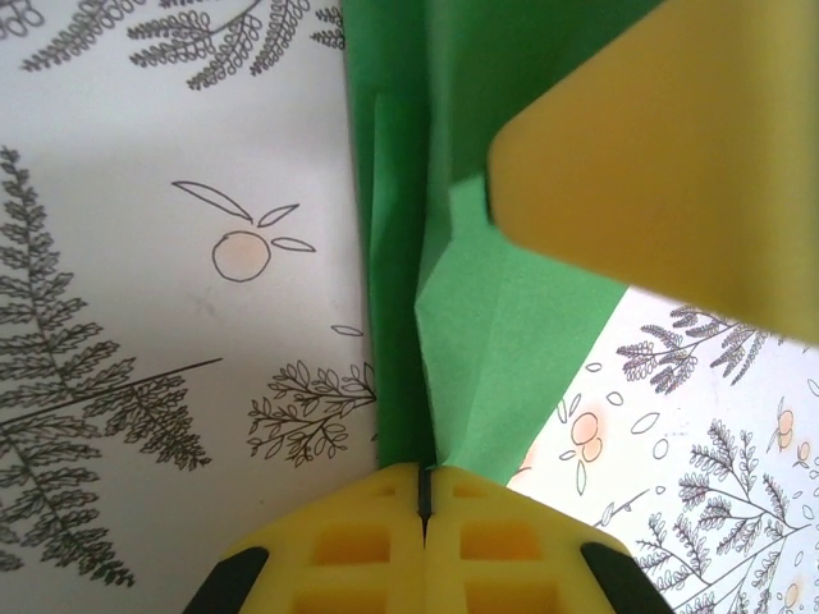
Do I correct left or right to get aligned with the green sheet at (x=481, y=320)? Should be right.
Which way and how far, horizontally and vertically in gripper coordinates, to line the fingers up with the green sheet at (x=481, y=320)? Move 0.010 metres to the right and 0.031 metres up.
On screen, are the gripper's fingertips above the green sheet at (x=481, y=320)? No.
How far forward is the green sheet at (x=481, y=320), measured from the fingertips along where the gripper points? The green sheet at (x=481, y=320) is 0.009 metres ahead.
